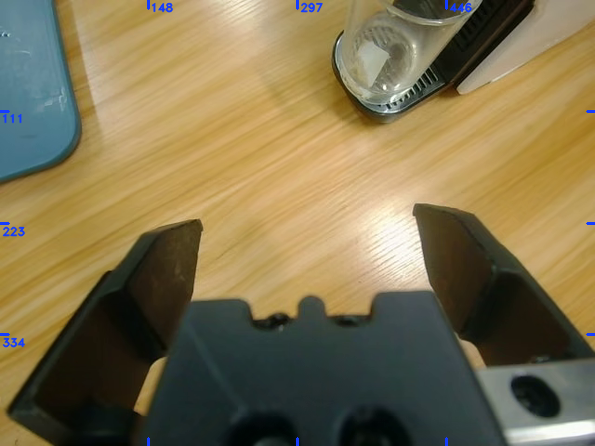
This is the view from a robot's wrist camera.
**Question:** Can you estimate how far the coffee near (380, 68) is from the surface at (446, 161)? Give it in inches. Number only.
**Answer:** 4.5

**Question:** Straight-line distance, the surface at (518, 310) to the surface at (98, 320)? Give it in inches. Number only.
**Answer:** 4.3

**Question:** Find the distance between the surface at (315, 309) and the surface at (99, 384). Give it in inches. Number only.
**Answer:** 2.3

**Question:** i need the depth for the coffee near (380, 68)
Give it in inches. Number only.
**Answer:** 7.3

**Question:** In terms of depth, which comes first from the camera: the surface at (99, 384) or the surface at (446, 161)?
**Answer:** surface at (99, 384)

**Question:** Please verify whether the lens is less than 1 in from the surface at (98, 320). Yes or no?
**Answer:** No

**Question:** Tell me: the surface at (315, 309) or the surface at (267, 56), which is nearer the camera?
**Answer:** surface at (315, 309)

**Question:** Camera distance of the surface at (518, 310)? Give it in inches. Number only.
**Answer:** 2.9

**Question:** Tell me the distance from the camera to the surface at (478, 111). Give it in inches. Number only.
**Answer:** 10.3

